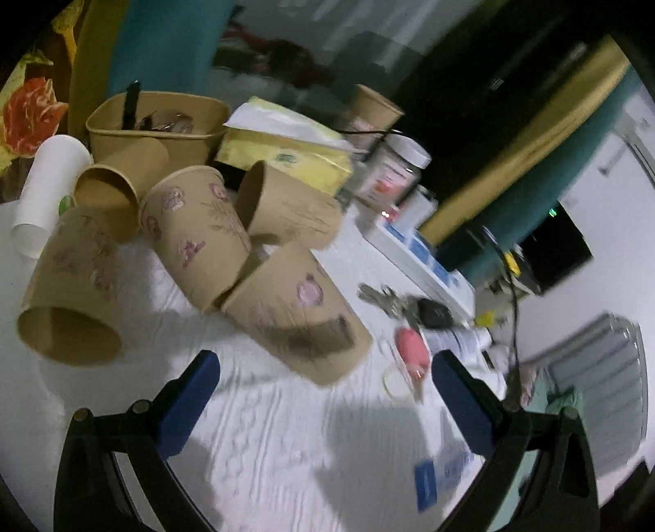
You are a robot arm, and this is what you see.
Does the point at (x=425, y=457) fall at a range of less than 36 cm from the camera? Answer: yes
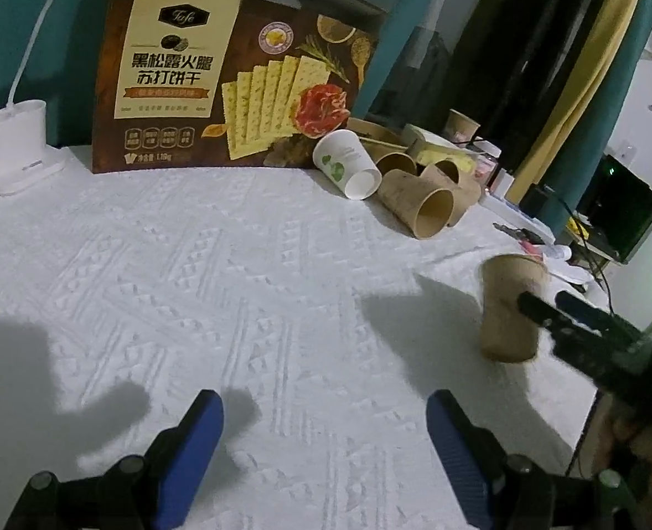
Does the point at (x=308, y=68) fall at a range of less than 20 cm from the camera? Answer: no
